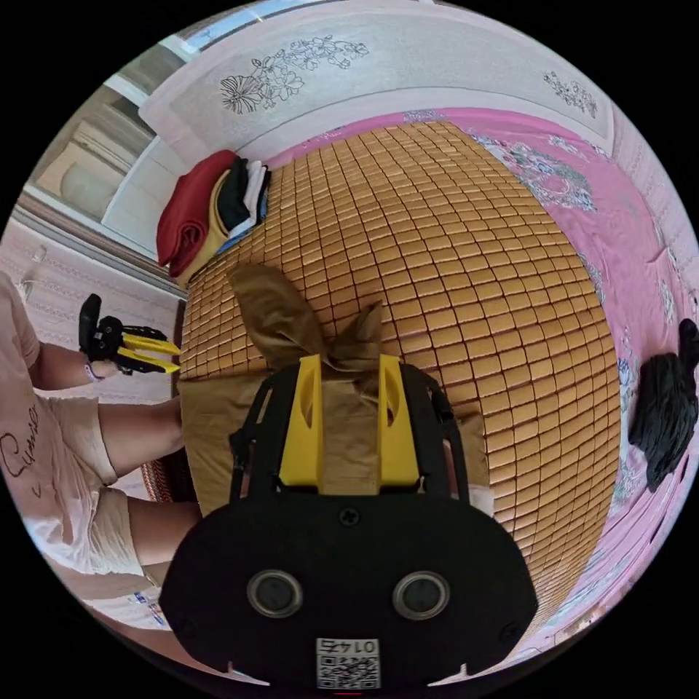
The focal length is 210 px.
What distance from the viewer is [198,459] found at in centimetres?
33.8

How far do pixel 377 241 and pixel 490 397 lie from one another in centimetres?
27.0

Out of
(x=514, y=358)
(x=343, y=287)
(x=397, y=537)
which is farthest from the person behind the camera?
(x=343, y=287)

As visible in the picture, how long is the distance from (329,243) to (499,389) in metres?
0.330

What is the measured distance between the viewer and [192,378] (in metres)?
0.373

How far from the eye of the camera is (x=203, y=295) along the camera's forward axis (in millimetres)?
400

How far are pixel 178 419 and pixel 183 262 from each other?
1.295ft

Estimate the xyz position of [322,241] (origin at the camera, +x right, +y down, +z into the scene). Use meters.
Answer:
(-0.040, -0.197, 0.314)

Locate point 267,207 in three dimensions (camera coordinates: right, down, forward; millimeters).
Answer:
(-185, -351, 382)

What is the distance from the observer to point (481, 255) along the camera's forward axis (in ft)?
0.770

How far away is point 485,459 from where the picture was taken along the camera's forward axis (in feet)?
0.656

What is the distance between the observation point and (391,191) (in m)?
0.294

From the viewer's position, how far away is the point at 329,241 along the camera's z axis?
309mm

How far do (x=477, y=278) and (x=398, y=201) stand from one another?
19.1cm

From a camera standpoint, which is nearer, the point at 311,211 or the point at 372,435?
the point at 372,435

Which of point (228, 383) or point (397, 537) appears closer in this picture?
point (397, 537)

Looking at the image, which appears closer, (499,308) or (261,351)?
(499,308)

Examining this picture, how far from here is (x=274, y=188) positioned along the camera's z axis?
0.393 meters

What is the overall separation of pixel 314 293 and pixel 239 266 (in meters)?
0.204

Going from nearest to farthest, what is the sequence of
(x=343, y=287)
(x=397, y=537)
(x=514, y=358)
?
(x=397, y=537)
(x=514, y=358)
(x=343, y=287)

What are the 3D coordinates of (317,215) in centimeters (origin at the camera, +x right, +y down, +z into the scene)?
(-5.6, -26.7, 33.0)

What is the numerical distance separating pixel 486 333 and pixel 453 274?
92 mm

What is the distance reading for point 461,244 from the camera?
24.7cm
